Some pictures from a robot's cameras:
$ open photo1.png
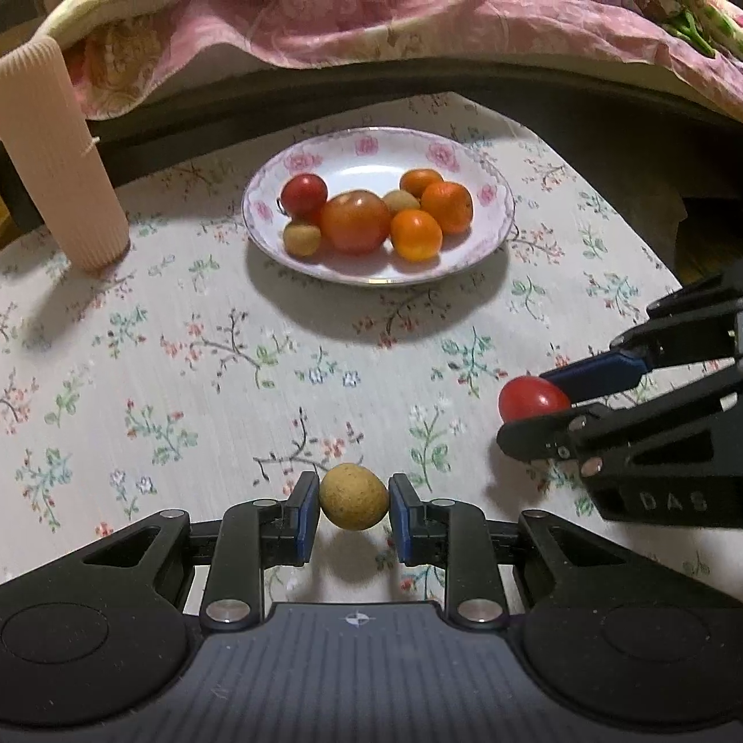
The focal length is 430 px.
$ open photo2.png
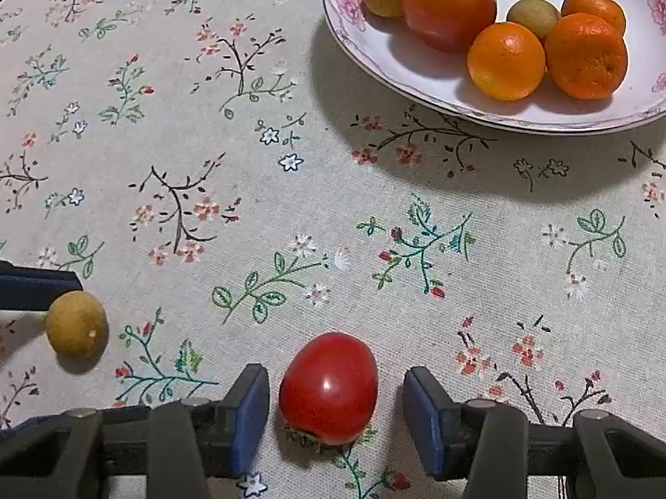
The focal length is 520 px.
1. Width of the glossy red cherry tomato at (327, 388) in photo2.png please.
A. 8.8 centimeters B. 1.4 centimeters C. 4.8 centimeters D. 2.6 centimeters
D.
